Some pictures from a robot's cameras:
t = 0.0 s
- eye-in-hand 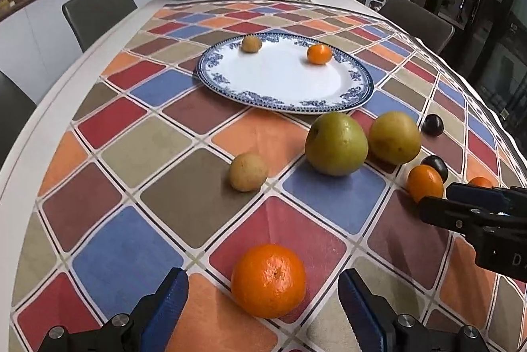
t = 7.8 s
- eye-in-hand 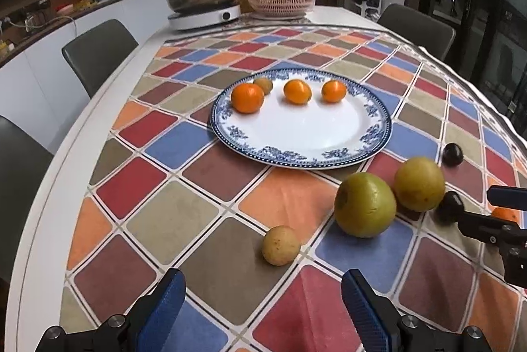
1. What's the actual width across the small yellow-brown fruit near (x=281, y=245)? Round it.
3 cm
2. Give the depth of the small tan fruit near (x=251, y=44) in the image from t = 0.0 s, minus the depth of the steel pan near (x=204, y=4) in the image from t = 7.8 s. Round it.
-27 cm
